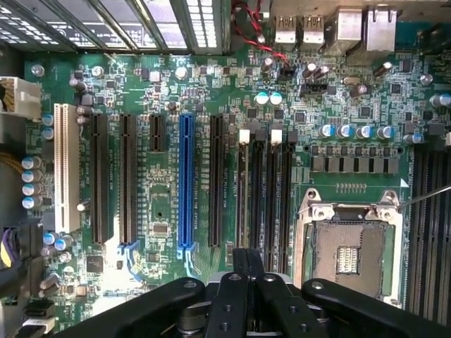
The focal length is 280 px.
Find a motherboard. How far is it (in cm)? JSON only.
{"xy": [176, 161], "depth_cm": 19.7}
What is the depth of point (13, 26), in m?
0.156
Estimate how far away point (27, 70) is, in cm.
19.3
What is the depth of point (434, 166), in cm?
19.2
